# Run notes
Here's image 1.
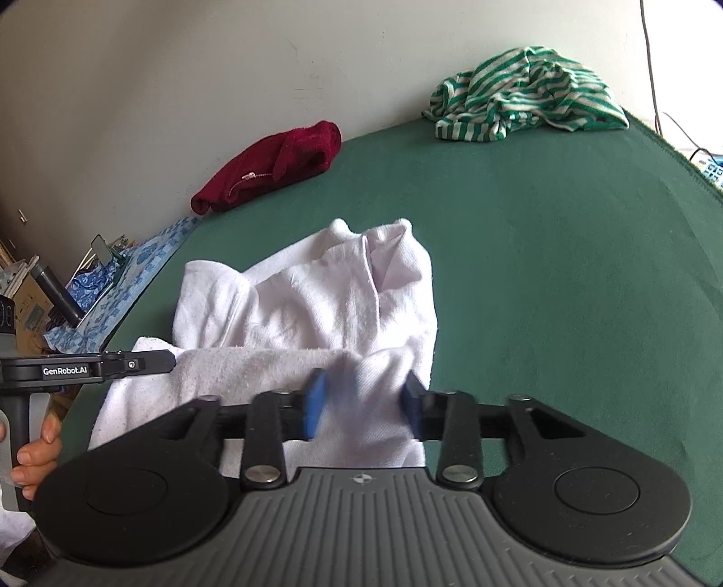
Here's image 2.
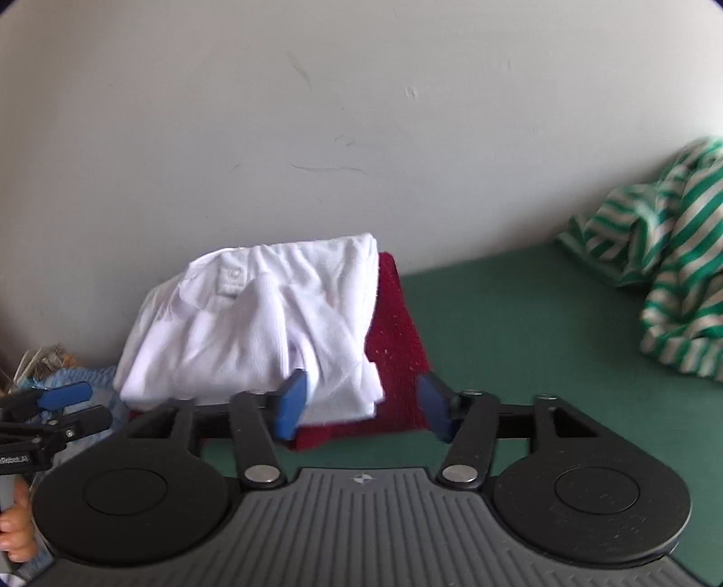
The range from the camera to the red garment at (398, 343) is 21 cm.
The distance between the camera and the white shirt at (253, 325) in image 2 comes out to 20 cm.
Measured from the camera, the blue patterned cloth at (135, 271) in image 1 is 66 cm away.
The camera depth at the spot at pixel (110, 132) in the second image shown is 28 cm.
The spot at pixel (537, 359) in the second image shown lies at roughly 21 cm from the camera.
